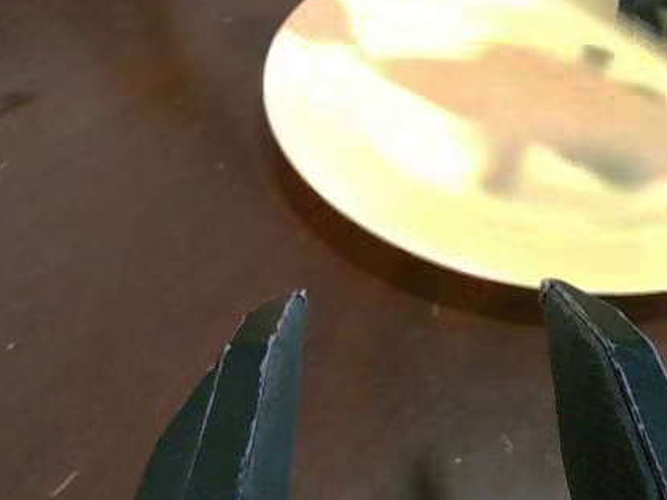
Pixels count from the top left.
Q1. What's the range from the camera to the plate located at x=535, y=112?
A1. 0.254m.

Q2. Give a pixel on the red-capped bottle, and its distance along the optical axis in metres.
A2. This image doesn't seem to have a red-capped bottle in it.

